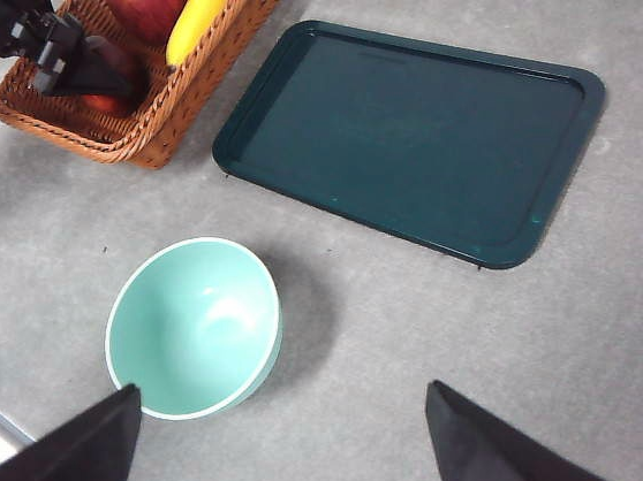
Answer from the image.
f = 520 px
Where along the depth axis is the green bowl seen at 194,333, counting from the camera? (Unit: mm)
375

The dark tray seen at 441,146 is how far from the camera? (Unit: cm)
38.3

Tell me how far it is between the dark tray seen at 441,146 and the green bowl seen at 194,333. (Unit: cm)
22.7

